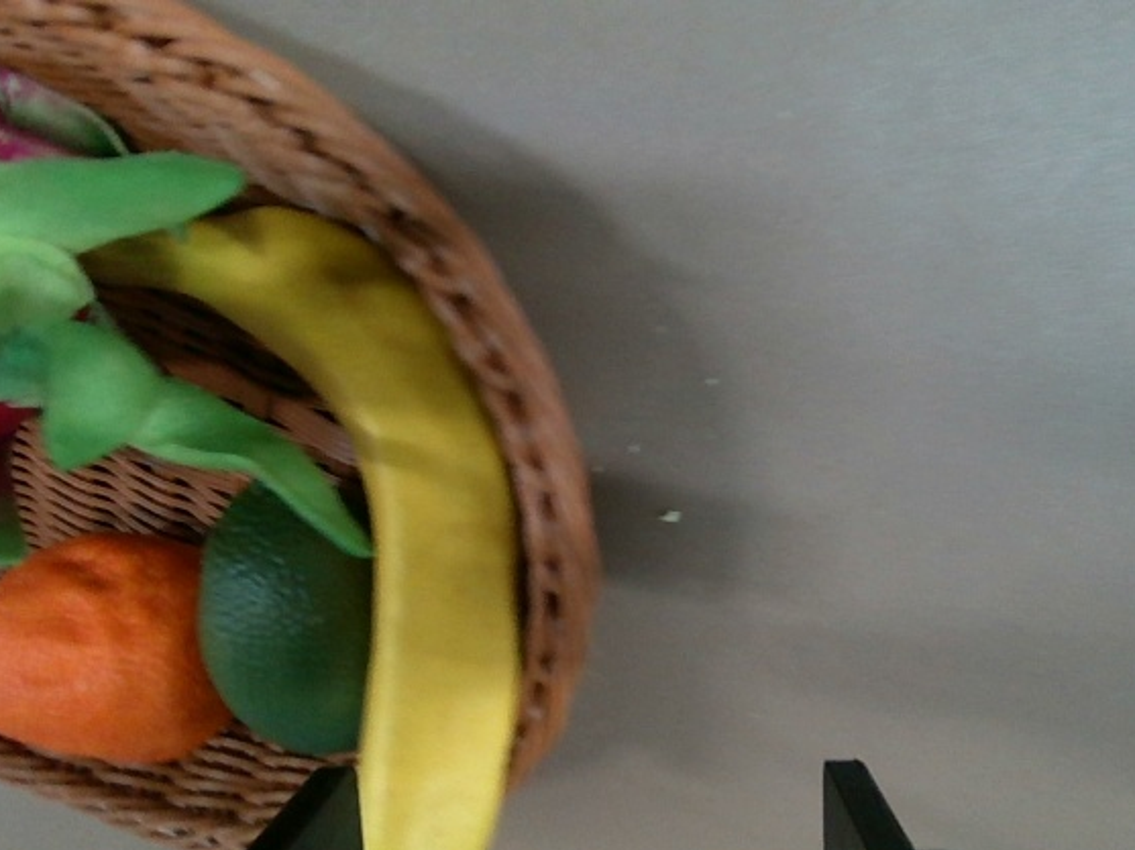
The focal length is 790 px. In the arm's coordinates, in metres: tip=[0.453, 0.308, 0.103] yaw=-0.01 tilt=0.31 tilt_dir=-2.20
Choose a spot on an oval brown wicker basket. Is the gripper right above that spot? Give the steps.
Oval brown wicker basket: pixel (180, 82)
Spot straight below the gripper: (667, 557)
Offset right in the image ≈ -0.094 m
Offset up in the image ≈ 0.137 m
Image right, in the arm's axes = (cos(yaw), sin(yaw)) = (cos(-0.01), sin(-0.01)) = (1.000, -0.010)
Image up, in the arm's axes = (-sin(yaw), cos(yaw)) = (0.010, 1.000)
Move = offset right × image right + offset up × image up = -0.094 × (1.000, -0.010) + 0.137 × (0.010, 1.000) = (-0.093, 0.138) m
New position = tip + move = (0.453, 0.308) + (-0.093, 0.138) = (0.360, 0.446) m
Length of the move = √((-0.093)² + 0.138²) = 0.166 m
Lined up (within 0.02 m)? 0.166 ≥ 0.02, so no
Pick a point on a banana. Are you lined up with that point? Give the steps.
Banana: pixel (298, 280)
Spot straight below the gripper: (667, 557)
Offset right in the image ≈ -0.080 m
Offset up in the image ≈ 0.095 m
Image right, in the arm's axes = (cos(yaw), sin(yaw)) = (cos(-0.01), sin(-0.01)) = (1.000, -0.010)
Image up, in the arm's axes = (-sin(yaw), cos(yaw)) = (0.010, 1.000)
Move = offset right × image right + offset up × image up = -0.080 × (1.000, -0.010) + 0.095 × (0.010, 1.000) = (-0.079, 0.096) m
New position = tip + move = (0.453, 0.308) + (-0.079, 0.096) = (0.374, 0.404) m
Length of the move = √((-0.079)² + 0.096²) = 0.124 m
Lined up (within 0.02 m)? 0.124 ≥ 0.02, so no
